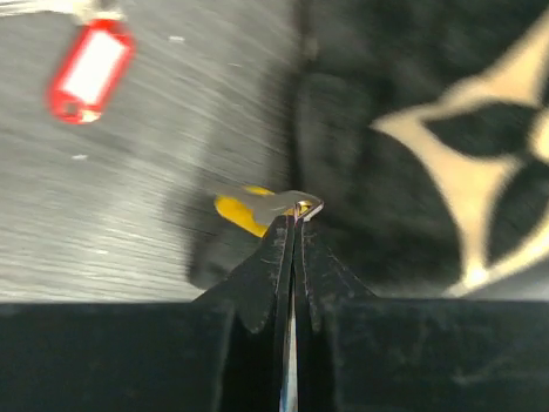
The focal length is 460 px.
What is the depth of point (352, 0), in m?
0.248
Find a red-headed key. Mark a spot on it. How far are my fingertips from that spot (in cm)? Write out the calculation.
Where the fingertips would meet: at (291, 225), depth ≈ 14.9 cm
Red-headed key: at (93, 68), depth ≈ 19.6 cm
Ahead = object depth - fingertip depth = 19.6 - 14.9 = 4.7 cm
Right of the fingertips ≈ -8.6 cm
Down from the fingertips ≈ -6.2 cm
Distance = √(ahead² + right² + down²) = √(4.7² + (-8.6)² + (-6.2)²) = 11.6 cm
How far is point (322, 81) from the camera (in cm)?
24.9
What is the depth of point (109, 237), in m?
0.214
